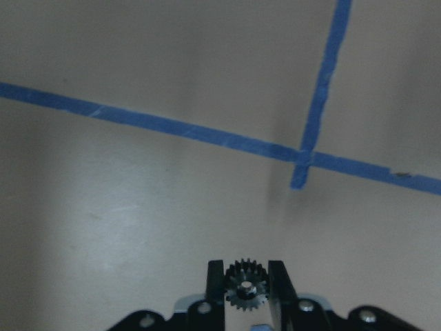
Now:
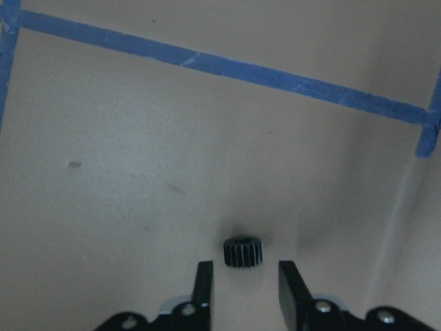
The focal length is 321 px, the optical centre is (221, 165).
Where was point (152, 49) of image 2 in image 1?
[65, 103]
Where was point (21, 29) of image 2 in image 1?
out of view
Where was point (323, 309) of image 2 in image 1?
on the gripper
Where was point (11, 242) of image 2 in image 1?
out of view
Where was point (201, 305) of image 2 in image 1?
on the gripper
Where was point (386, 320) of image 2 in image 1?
on the gripper
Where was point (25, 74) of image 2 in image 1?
out of view
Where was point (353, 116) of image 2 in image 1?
[235, 156]
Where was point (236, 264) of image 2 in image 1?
moved
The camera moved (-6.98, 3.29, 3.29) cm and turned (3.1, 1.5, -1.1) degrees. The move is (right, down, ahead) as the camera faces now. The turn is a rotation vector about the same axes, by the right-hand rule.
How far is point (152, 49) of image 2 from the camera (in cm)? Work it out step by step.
Same point in image 1: (65, 103)
Lens distortion: small
Corrected for the turn = (65, 103) rotated by (-3.1, -1.5, 1.1) degrees = (57, 117)
Disparity in x = 57 − 152 = -95 px
Pixels from centre = 57 − 221 = -164 px
Depth = (focal length × move right − pixels from centre × move ahead) / disparity = (321 × (-6.98) − (-164) × 3.29) / (-95) = (-2240.58 − (-539.56)) / (-95) = -1701.02 / (-95) = 17.9 cm
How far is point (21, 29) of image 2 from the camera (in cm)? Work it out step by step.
Same point in image 1: out of view, so can't triangulate
Depth by eye ≈ 17.8 cm
